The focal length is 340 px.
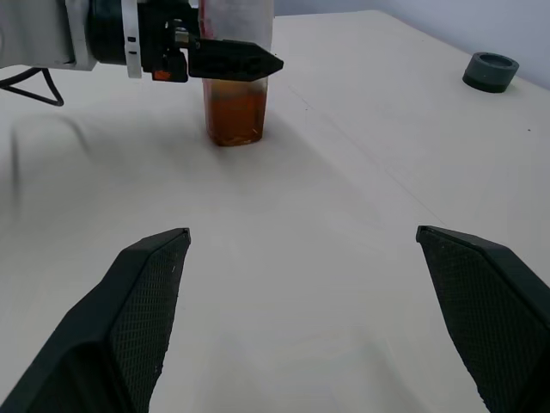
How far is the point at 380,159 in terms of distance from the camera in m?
0.36

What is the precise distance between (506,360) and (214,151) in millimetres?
313

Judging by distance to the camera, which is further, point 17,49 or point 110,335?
point 17,49

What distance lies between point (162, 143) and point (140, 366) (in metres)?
0.31

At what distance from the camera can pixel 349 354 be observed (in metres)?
0.21

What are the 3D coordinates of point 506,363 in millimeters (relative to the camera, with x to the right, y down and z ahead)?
(46, 30, 65)

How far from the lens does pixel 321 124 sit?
0.41m

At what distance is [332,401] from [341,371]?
0.02m

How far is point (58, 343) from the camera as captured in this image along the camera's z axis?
0.184 feet

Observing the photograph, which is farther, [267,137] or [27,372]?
[267,137]

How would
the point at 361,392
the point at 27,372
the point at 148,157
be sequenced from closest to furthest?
the point at 27,372 < the point at 361,392 < the point at 148,157

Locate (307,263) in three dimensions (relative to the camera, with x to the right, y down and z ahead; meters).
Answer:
(0.027, 0.042, 0.254)

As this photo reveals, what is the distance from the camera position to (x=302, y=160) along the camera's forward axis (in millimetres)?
350

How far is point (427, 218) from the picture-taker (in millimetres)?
298

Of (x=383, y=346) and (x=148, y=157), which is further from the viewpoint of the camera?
(x=148, y=157)

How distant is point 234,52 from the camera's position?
0.906 ft

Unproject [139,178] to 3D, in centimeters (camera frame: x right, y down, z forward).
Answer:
(-11.9, -2.6, 31.0)

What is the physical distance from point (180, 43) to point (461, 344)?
26.2cm

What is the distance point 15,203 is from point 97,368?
288 millimetres

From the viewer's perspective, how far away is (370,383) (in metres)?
0.20

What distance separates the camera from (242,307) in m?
0.23

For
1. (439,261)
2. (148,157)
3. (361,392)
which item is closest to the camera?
(439,261)

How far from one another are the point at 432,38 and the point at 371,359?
2.364 feet
